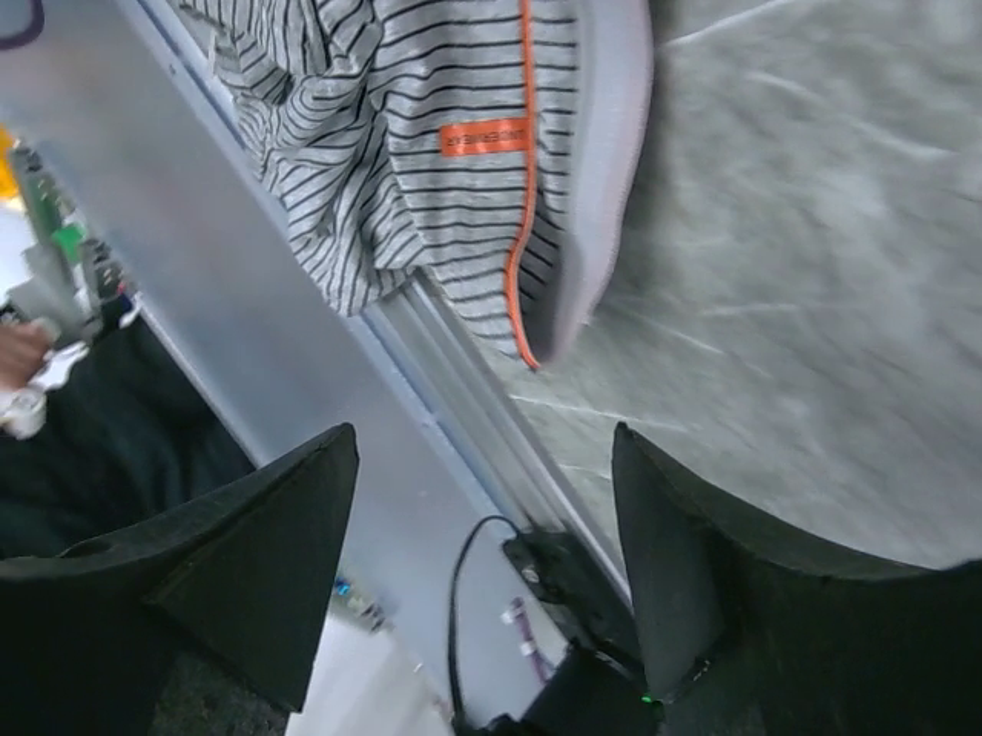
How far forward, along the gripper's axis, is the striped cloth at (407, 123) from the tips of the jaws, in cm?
9.9 centimetres
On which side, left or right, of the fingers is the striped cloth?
left
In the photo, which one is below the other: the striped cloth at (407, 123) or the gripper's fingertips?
the gripper's fingertips
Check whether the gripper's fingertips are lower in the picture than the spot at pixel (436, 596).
no
